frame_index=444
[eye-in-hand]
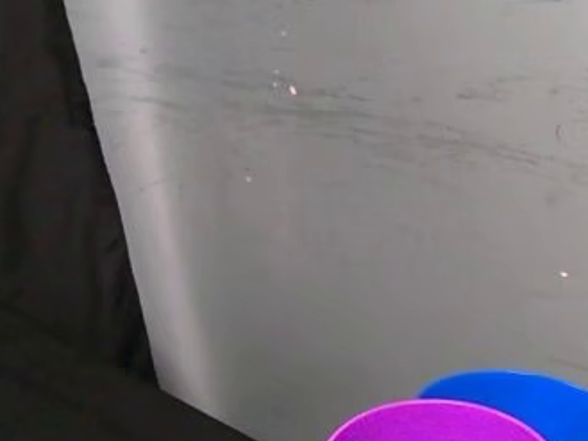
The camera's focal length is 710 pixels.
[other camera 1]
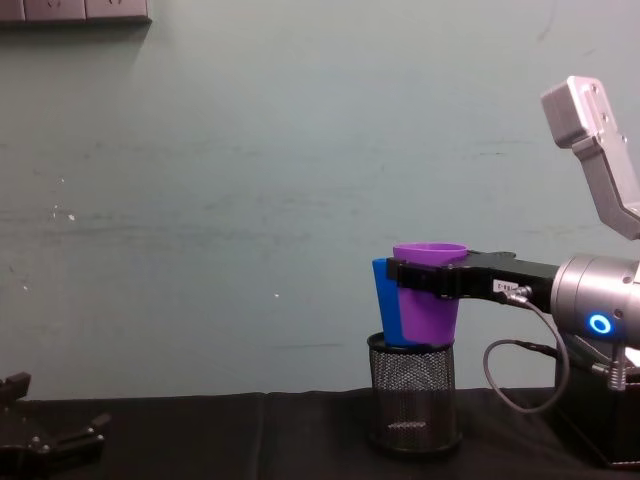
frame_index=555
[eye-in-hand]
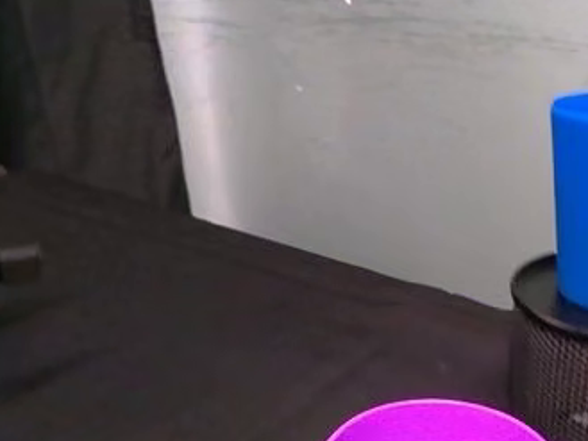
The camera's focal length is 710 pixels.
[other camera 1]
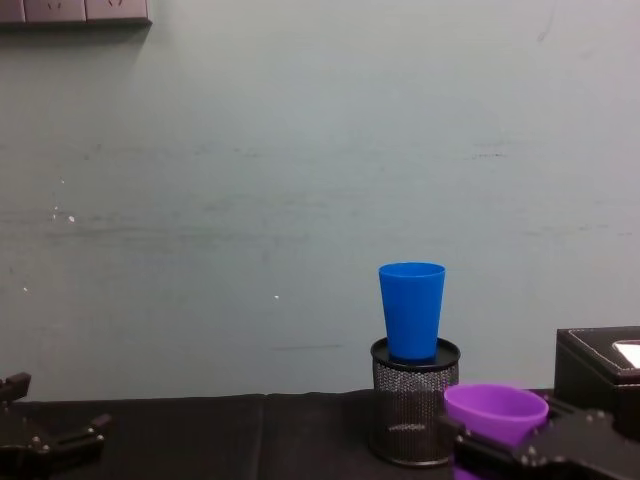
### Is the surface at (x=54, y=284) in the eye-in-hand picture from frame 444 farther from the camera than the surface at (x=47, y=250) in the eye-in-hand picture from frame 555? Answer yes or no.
Yes

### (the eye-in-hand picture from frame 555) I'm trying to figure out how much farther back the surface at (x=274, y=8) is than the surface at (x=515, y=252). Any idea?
Around 5.3 in

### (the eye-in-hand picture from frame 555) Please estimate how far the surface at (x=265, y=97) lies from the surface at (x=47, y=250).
Around 17.5 in

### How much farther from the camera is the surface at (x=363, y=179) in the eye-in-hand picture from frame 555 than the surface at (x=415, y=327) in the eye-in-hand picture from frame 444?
6.5 in

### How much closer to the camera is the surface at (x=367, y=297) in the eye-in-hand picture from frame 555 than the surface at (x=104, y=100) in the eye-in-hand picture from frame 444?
19.6 in

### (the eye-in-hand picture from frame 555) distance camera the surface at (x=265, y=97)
Around 39.2 in

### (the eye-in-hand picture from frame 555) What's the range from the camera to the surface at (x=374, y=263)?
Around 37.7 in

